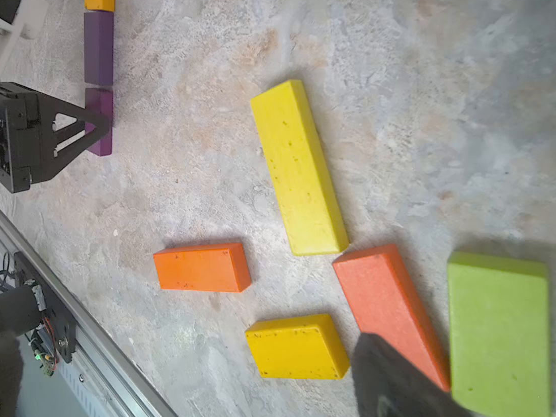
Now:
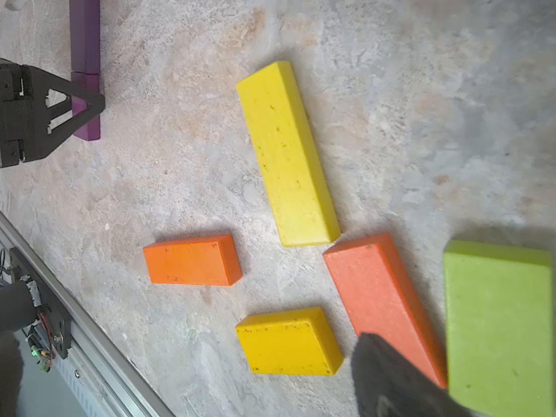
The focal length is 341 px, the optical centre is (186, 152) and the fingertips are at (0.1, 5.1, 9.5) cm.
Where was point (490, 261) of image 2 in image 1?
[490, 272]
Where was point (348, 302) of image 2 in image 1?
[356, 309]
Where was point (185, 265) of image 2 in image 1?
[195, 272]
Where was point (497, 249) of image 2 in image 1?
[497, 261]
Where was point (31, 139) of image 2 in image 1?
[40, 164]
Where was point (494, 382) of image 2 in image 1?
[495, 386]
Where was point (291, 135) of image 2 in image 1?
[303, 150]
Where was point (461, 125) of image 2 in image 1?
[464, 145]
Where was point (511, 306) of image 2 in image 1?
[510, 314]
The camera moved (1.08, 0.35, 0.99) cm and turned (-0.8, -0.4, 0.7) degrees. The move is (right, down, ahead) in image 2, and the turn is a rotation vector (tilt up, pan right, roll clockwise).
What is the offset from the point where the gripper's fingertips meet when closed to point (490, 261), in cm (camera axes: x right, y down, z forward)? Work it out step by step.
Match in image 1: (490, 272)
Lens distortion: small
With the camera's turn undone = (490, 272) rotated by (0.8, 0.4, -0.7) degrees = (494, 264)
Parallax in x = 494 − 490 = 4 px, too small to triangulate
Depth ≈ 12.7 cm
Right of the camera ≈ 11.4 cm
Down from the camera ≈ 3.8 cm
Offset = (right, down, depth) − fingertips = (11.4, 3.8, 12.7) − (0.1, 5.1, 9.5) = (11.3, -1.3, 3.2) cm
Between the fingers? no
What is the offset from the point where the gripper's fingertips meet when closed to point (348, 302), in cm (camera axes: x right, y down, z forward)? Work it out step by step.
Match in image 1: (356, 309)
Lens distortion: small
With the camera's turn undone = (356, 309) rotated by (0.8, 0.4, -0.7) degrees = (360, 302)
Parallax in x = 360 − 348 = 12 px
Pixels from centre = 360 − 186 = 174 px
Depth = (focal length × move right − pixels from centre × move ahead) ÷ parallax = (341 × 1.08 − 174 × 0.99) ÷ 12 = (368.28 − 172.26) ÷ 12 = 196.02 ÷ 12 = 16.3 cm
Right of the camera ≈ 7.8 cm
Down from the camera ≈ 6.7 cm
Offset = (right, down, depth) − fingertips = (7.8, 6.7, 16.3) − (0.1, 5.1, 9.5) = (7.7, 1.6, 6.8) cm
Between the fingers? no
